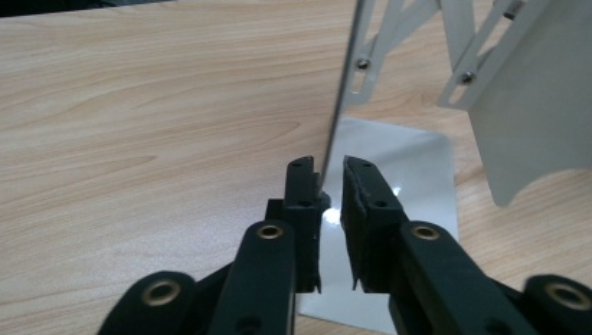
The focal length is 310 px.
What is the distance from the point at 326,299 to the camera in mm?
160

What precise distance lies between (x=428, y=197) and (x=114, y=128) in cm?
21.0

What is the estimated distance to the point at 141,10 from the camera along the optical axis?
0.926ft

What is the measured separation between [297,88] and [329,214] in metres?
0.107

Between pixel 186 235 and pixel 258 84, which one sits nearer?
pixel 186 235

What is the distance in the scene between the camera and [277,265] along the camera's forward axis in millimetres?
63

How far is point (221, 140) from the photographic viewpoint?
21.0cm

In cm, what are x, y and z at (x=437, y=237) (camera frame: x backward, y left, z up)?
(-7.0, -3.2, -1.6)

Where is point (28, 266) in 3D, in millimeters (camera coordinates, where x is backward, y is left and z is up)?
(-159, 136, -50)

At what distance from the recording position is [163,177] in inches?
7.54

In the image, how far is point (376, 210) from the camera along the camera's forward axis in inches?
3.03

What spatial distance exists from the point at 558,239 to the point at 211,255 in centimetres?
20.5

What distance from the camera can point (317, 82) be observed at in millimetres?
246

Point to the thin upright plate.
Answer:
[342,86]

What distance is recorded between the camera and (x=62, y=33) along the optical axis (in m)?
0.258

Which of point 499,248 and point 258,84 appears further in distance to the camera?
point 258,84

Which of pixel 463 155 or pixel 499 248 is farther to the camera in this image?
pixel 463 155

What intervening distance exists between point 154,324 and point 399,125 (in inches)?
8.23
